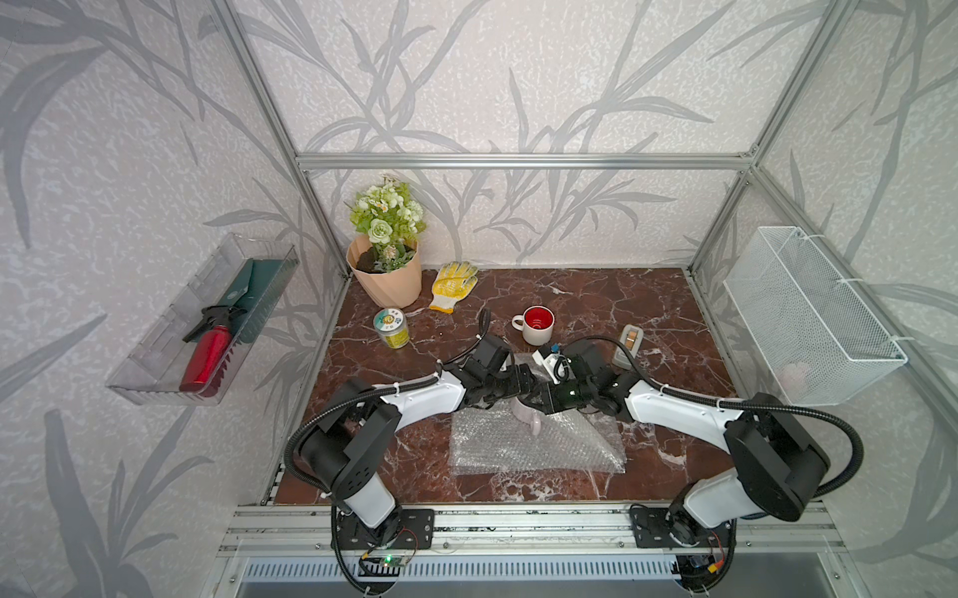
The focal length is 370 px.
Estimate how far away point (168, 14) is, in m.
0.62
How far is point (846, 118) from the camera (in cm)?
72.6
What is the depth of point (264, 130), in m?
0.86
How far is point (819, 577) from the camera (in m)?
0.71
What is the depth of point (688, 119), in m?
0.90
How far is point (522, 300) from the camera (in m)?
1.14
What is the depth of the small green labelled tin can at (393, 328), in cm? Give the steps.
Opposite edges: (383, 308), (403, 348)
Physical span ≈ 12.1 cm
Span in pixels = √((403 - 383)² + (348 - 308)²) = 45 px
Distance = focal length × physical span / span in pixels = 370 × 12.1 / 45 = 99.5 cm
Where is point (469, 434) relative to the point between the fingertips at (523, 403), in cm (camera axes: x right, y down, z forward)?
-12.5, 8.2, 2.8
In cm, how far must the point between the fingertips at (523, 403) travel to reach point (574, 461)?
17.1
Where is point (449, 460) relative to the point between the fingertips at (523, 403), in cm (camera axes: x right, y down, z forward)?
-16.8, 12.9, -0.1
